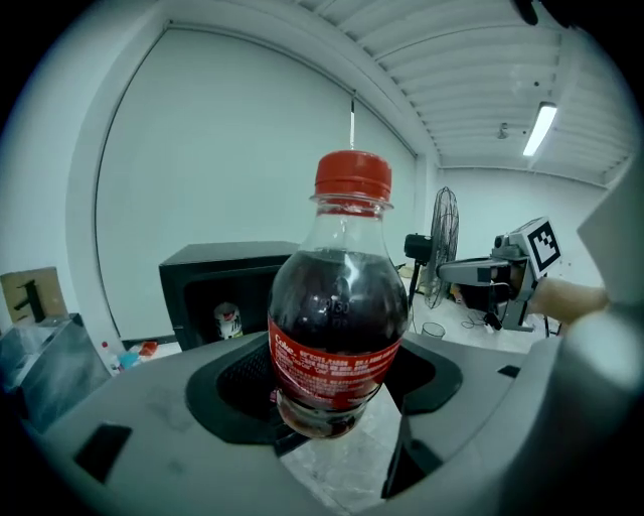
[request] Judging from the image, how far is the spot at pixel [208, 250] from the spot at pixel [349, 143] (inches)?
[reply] 54 inches
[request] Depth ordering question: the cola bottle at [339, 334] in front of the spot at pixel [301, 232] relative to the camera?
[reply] Yep
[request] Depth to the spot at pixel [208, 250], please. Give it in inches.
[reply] 12 inches
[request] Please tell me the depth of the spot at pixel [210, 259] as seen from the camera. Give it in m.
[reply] 0.21 metres
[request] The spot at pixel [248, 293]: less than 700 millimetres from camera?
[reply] Yep
